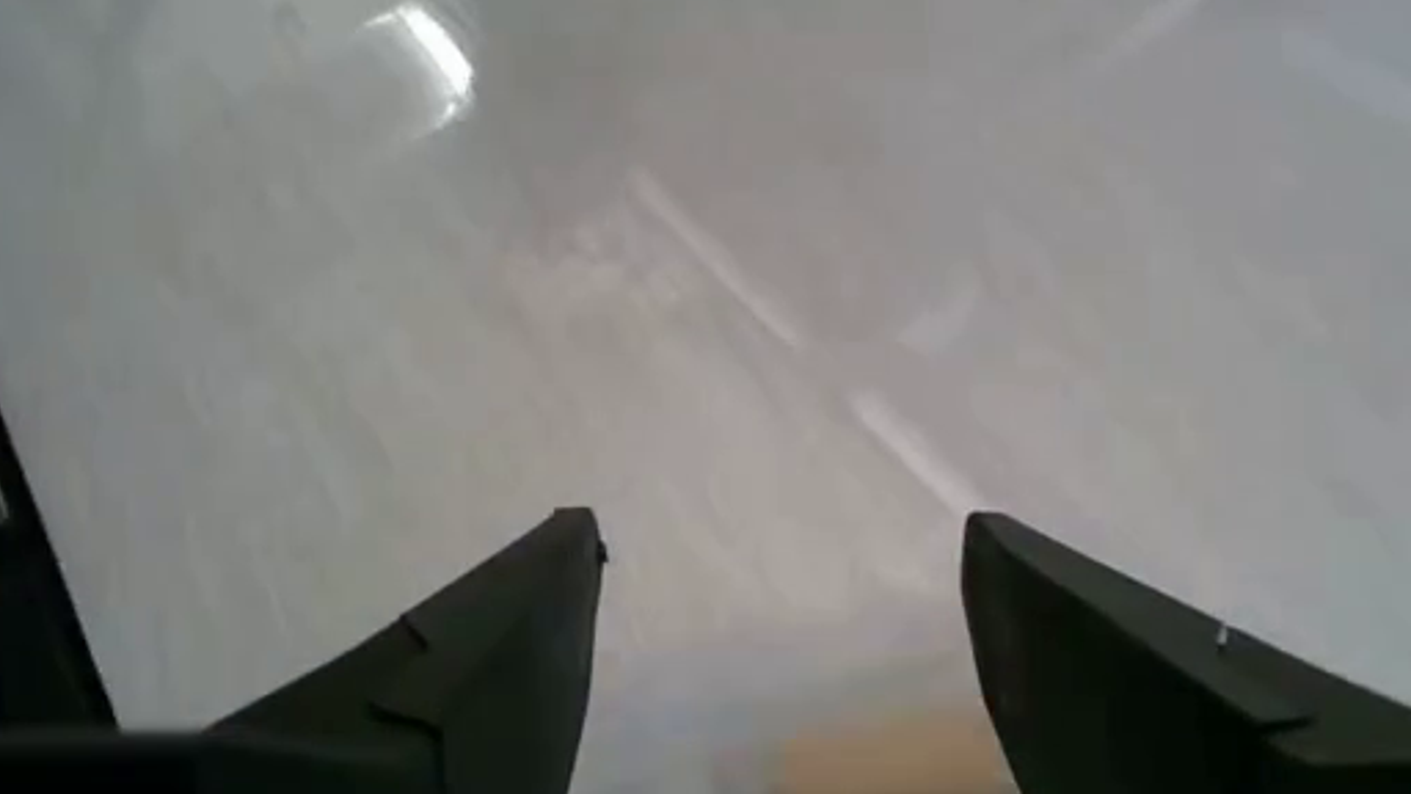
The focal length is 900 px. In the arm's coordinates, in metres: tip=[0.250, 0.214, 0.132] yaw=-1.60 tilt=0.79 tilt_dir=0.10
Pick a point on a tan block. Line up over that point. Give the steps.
Tan block: pixel (888, 781)
Going straight down, the gripper lands at: (813, 683)
Offset right in the image ≈ 0.019 m
Offset up in the image ≈ -0.024 m
Image right, in the arm's axes = (cos(yaw), sin(yaw)) = (cos(-1.60), sin(-1.60)) = (-0.029, -1.000)
Image up, in the arm's axes = (-sin(yaw), cos(yaw)) = (1.000, -0.029)
Move = offset right × image right + offset up × image up = 0.019 × (-0.029, -1.000) + (-0.024) × (1.000, -0.029) = (-0.025, -0.018) m
New position = tip + move = (0.250, 0.214) + (-0.025, -0.018) = (0.225, 0.196) m
Length of the move = √((-0.025)² + (-0.018)²) = 0.031 m
Lined up before the move (within 0.02 m)? 0.031 ≥ 0.02, so no
